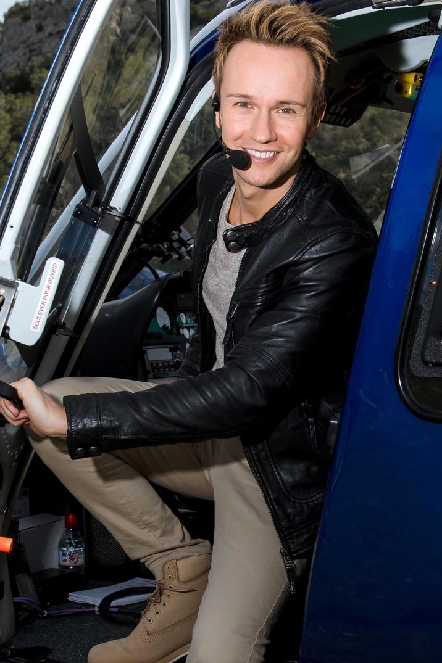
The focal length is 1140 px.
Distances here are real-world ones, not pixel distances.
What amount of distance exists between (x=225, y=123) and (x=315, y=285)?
404 millimetres

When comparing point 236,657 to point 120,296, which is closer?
point 236,657

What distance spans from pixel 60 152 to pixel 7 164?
1982 inches

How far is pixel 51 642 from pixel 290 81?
145 centimetres

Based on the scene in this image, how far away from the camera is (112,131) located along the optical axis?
2.82 metres

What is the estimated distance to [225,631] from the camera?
2.12 m

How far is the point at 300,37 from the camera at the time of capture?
225 centimetres

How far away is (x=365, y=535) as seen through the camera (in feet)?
6.21

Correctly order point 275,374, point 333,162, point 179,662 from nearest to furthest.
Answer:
point 275,374
point 179,662
point 333,162

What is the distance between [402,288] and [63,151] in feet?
3.05

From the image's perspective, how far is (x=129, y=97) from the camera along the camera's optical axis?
9.28ft

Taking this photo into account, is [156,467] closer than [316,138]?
Yes

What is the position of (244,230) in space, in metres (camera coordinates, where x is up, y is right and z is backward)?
(0.20, 0.05, -2.29)

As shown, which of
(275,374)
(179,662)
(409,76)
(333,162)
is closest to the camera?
(275,374)

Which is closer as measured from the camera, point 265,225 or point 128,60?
point 265,225

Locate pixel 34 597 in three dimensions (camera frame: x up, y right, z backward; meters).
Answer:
(-0.71, -0.50, -3.04)

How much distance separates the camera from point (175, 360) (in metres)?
3.72

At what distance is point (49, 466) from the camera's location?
2.57 m

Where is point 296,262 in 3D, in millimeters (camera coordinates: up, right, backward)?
(131, 144, -2176)

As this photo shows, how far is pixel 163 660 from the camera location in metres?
2.50

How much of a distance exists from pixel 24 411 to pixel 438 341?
0.81 meters

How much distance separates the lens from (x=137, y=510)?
8.44 ft

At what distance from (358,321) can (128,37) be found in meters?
0.91
